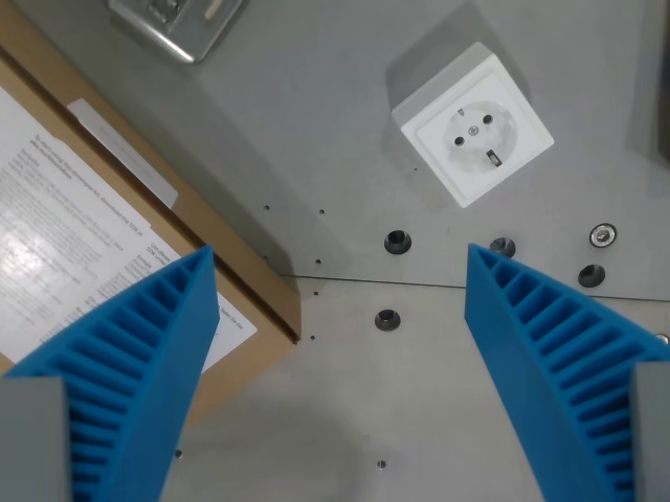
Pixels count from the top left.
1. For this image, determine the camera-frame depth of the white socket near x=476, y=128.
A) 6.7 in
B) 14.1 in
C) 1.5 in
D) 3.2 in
B
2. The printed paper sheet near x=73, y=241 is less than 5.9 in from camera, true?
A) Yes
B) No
B
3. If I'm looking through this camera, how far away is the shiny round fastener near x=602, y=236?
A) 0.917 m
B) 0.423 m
B
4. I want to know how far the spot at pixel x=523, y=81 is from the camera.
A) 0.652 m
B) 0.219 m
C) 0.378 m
C
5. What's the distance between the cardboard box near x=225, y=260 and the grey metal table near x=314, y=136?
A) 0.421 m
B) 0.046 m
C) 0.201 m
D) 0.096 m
D
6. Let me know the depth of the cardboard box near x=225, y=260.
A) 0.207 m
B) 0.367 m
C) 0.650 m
B
